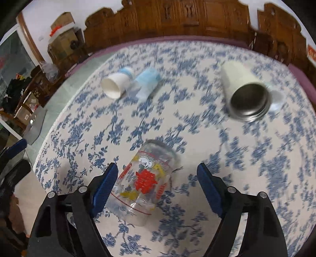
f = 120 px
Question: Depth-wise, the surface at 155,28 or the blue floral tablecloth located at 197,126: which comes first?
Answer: The blue floral tablecloth located at 197,126.

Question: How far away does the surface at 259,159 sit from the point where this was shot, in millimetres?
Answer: 153 millimetres.

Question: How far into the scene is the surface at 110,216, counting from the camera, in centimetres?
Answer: 15.7 centimetres.

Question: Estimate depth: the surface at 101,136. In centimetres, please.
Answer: 25.0 centimetres.

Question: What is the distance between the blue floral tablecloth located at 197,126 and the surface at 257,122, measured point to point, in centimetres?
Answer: 13.5 centimetres.

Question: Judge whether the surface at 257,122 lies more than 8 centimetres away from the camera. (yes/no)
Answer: Yes.

